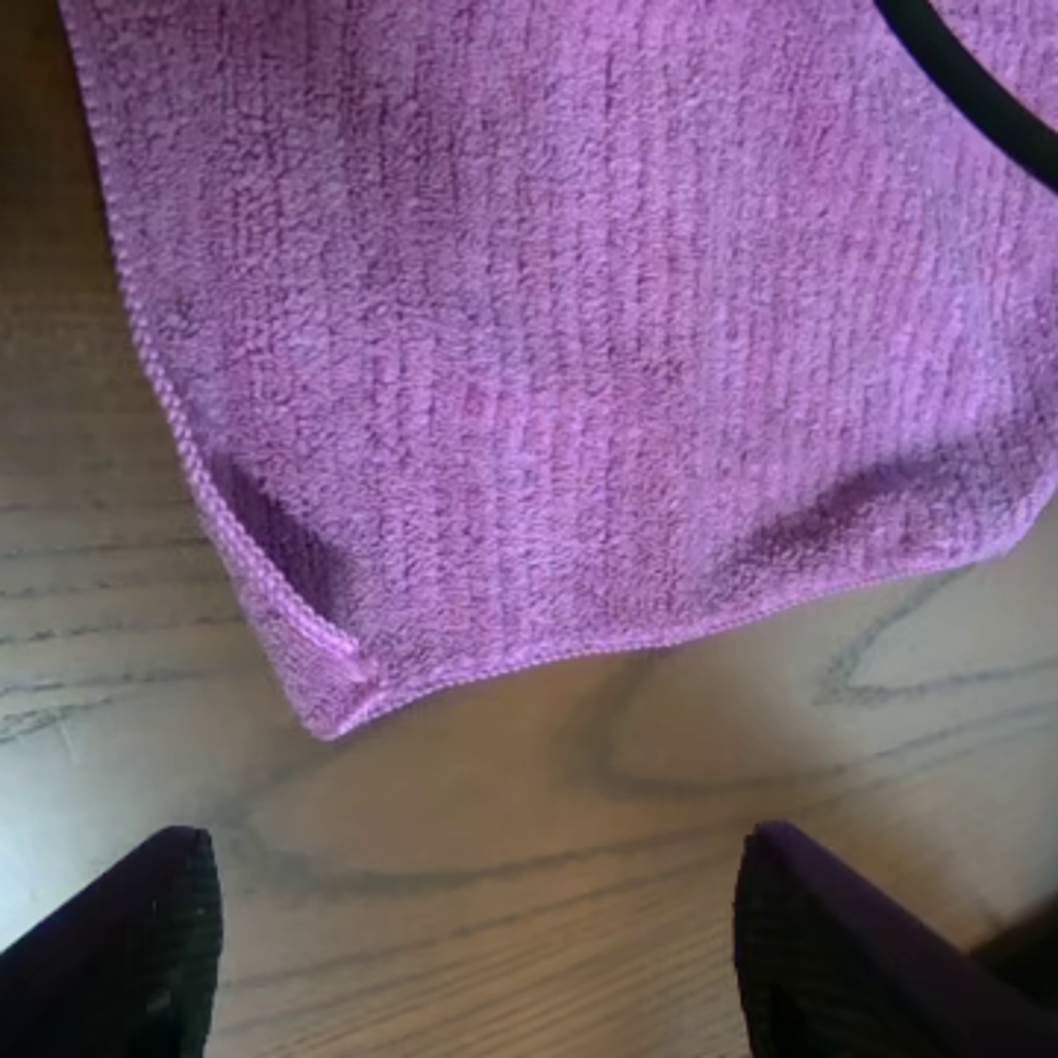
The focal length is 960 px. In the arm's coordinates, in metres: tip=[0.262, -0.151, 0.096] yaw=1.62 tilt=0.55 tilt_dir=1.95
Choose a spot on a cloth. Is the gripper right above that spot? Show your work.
Cloth: pixel (630, 324)
Where the gripper would land: (176, 569)
Offset right in the image: about 0.101 m
Offset up in the image: about 0.044 m
Image right, in the arm's axes = (cos(yaw), sin(yaw)) = (cos(1.62), sin(1.62)) = (-0.049, 0.999)
Image up, in the arm's axes = (-sin(yaw), cos(yaw)) = (-0.999, -0.049)
Move = offset right * image right + offset up * image up = 0.101 * (-0.049, 0.999) + 0.044 * (-0.999, -0.049) = (-0.049, 0.099) m
New position = tip + move = (0.262, -0.151) + (-0.049, 0.099) = (0.213, -0.052) m
Length of the move = sqrt((-0.049)^2 + 0.099^2) = 0.110 m
Lined up (within 0.02 m)? 0.110 >= 0.02, so no
